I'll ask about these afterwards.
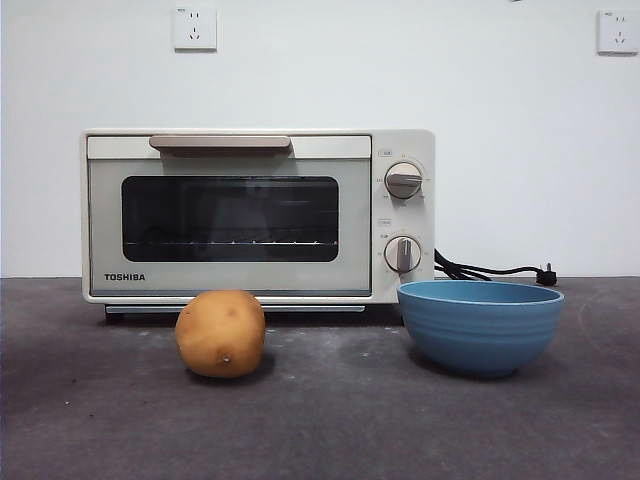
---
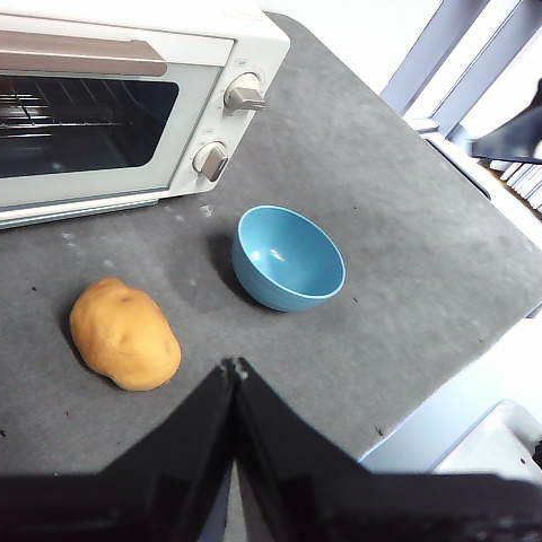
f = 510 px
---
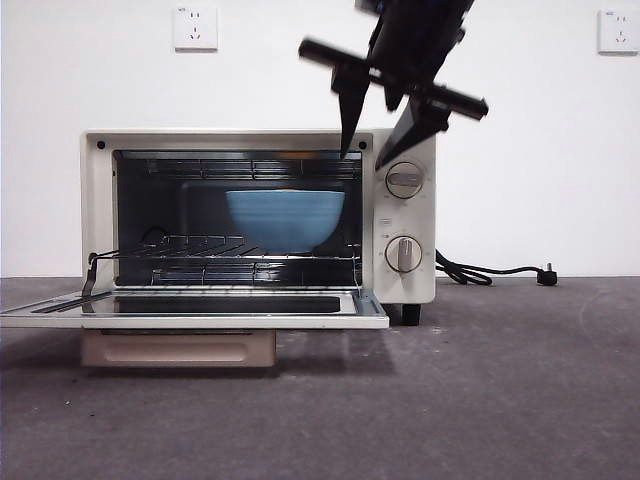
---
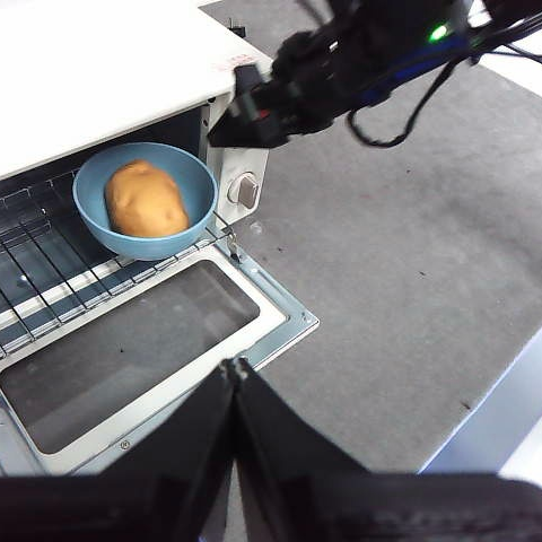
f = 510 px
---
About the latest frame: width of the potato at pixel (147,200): 0.065m
